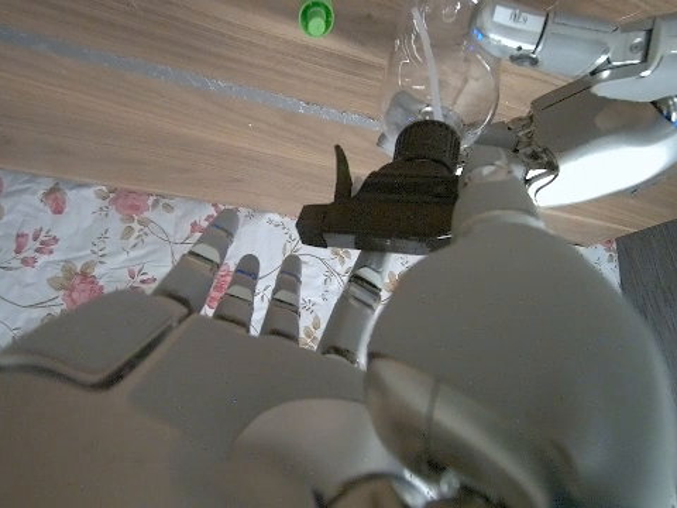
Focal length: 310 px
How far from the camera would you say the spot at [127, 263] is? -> Approximately 48.5 cm.
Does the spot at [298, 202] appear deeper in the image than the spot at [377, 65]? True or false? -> True.
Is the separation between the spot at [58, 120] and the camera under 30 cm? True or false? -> False.
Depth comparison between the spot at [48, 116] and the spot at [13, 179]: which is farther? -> The spot at [13, 179].
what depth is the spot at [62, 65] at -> Approximately 29.4 cm.
